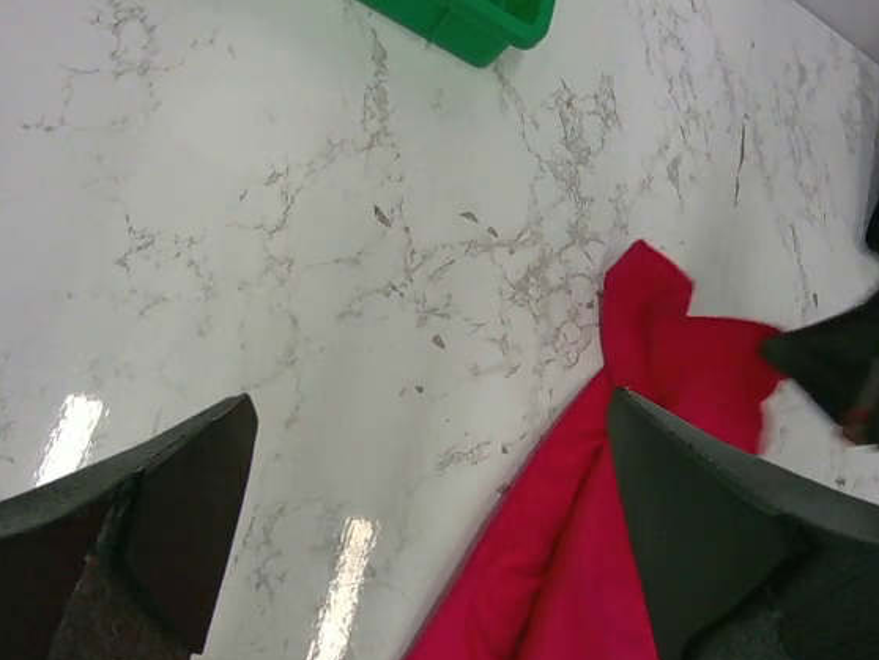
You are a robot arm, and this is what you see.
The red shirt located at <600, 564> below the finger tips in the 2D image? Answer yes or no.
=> Yes.
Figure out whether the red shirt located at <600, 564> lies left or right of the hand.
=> Right.
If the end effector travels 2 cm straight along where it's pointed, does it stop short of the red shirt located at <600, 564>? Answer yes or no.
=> Yes.
